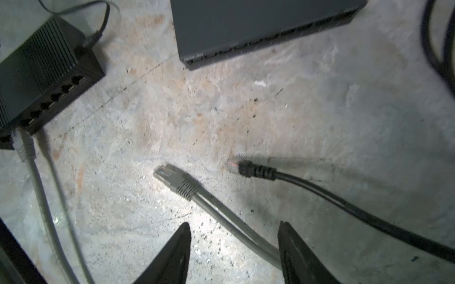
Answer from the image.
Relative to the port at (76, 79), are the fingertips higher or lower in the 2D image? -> Lower.
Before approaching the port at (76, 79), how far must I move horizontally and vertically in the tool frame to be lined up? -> 164 mm left, then 64 mm up.
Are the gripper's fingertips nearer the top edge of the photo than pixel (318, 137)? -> No.
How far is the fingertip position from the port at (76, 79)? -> About 212 mm.
